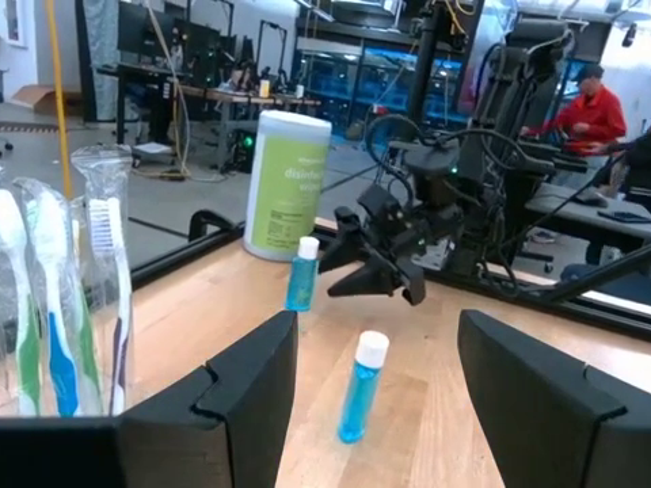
Which is the closer of the two, point column 22, row 293 or point column 554, row 204? point column 22, row 293
dist point column 133, row 244 to point column 554, row 204? 235.3 cm
how far point column 392, row 353 from point column 22, row 293 35.8 cm
For point column 392, row 353 and point column 14, row 209, whose distance to the camera is larger? point column 392, row 353
I'm trying to figure out if point column 347, row 161 or point column 648, row 289 is closer to the camera. Which? point column 648, row 289
Camera-to-point column 133, row 244 range? 270.3 cm
Could you work out the distance between point column 648, row 289 and point column 14, row 209? 215.6 cm
